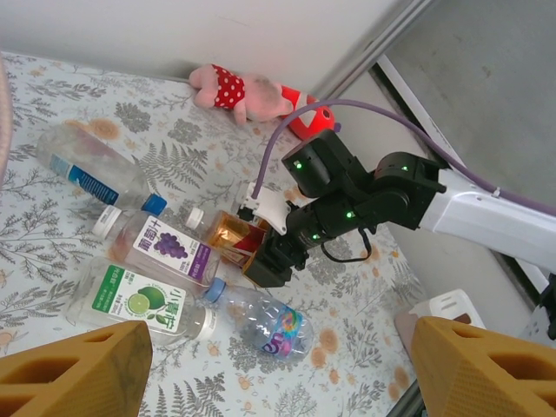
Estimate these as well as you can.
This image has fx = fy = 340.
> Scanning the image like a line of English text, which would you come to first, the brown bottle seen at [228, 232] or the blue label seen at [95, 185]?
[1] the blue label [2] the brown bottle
1
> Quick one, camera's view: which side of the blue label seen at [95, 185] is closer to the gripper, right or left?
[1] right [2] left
1
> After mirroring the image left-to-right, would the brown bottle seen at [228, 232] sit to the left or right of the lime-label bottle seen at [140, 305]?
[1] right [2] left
2
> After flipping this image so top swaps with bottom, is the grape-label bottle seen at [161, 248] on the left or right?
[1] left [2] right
1
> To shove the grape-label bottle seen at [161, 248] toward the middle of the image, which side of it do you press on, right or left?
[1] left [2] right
1
